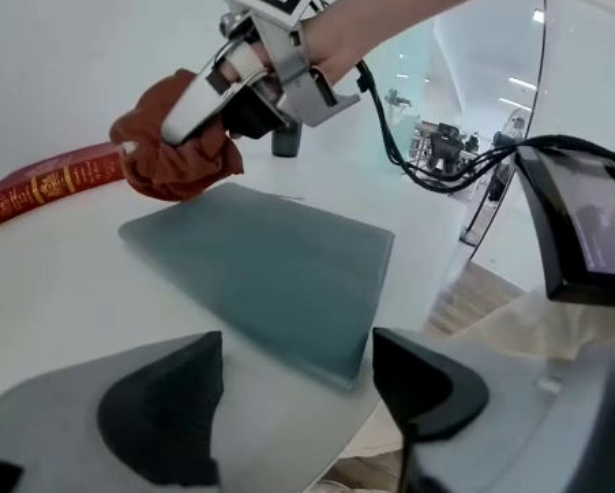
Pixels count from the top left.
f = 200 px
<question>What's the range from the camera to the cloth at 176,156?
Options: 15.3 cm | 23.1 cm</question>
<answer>15.3 cm</answer>
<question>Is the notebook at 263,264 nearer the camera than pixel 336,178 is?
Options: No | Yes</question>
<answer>Yes</answer>
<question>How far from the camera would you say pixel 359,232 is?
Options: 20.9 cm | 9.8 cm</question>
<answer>20.9 cm</answer>
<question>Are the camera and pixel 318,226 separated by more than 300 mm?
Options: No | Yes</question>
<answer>No</answer>
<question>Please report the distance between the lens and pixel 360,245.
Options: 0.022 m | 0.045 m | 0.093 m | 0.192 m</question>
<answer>0.192 m</answer>
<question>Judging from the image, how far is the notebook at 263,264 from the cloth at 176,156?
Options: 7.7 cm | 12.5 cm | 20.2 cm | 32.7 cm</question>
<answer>12.5 cm</answer>
